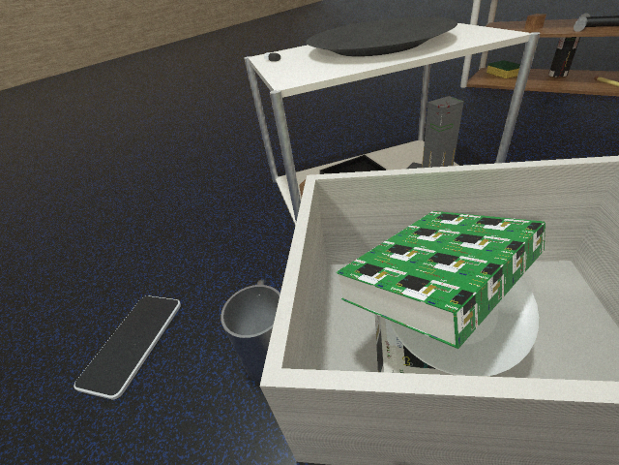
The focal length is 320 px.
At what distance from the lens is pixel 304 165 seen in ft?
2.79

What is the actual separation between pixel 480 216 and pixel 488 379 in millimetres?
227

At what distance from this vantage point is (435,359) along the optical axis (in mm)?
352

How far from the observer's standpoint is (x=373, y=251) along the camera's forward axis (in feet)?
1.20

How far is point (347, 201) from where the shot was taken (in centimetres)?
46.6

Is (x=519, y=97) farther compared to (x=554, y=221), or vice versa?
(x=519, y=97)

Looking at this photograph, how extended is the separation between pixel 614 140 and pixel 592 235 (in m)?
0.48

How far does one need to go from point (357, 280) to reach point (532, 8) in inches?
107.00

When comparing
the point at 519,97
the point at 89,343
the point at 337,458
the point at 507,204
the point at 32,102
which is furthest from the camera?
the point at 32,102

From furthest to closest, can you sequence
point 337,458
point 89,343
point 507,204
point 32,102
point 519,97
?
point 32,102, point 519,97, point 89,343, point 507,204, point 337,458

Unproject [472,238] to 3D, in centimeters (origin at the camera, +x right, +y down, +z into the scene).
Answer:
(17.2, 0.7, 34.2)

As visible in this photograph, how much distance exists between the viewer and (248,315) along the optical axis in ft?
1.39

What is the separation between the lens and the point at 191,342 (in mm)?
473

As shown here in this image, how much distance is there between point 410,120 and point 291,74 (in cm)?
60.6

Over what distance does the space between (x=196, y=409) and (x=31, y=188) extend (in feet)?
3.15

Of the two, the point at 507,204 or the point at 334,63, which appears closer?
the point at 507,204

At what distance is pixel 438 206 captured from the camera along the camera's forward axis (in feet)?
1.50

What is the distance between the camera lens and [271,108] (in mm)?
1236

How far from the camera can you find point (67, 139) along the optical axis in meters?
1.28

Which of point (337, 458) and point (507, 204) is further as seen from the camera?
point (507, 204)

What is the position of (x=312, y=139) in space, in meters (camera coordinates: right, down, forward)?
(0.010, -0.280, 0.971)

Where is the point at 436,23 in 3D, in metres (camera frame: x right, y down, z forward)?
(0.218, -0.358, 0.556)

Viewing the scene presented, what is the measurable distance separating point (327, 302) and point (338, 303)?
16 mm
